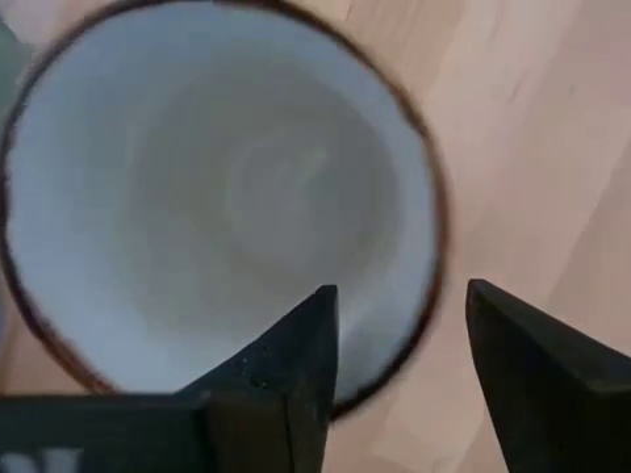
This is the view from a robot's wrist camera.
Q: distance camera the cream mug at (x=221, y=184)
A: 20 cm
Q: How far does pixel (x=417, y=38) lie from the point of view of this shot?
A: 18 cm
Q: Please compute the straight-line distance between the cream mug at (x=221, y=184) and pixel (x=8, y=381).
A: 15 cm
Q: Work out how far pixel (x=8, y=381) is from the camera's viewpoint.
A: 23 cm
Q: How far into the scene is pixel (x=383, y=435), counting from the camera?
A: 21 cm
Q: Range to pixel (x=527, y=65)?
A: 18 cm
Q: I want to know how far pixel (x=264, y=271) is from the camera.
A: 21 cm
